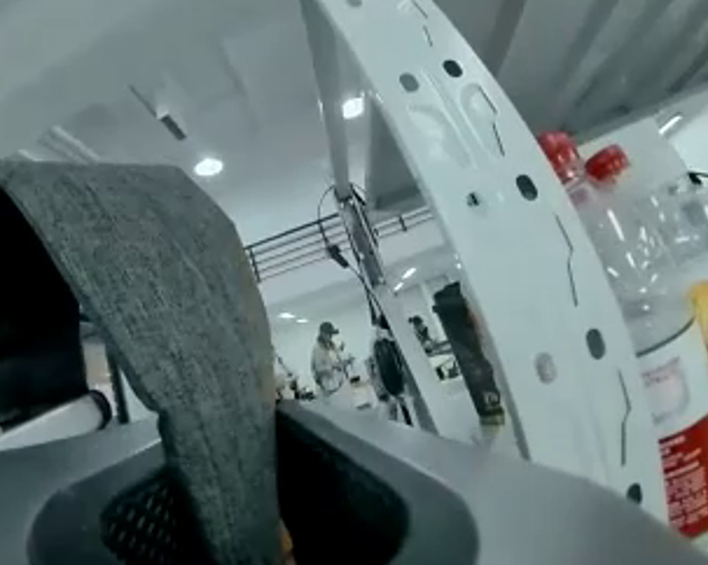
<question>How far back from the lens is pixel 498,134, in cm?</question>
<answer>12.7 centimeters</answer>
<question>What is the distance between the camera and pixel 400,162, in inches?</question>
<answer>20.8 inches</answer>
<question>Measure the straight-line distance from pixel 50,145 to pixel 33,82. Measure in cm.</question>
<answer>357.8 centimeters</answer>
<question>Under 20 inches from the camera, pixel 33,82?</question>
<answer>no</answer>
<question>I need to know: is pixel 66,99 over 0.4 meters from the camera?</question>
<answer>yes</answer>
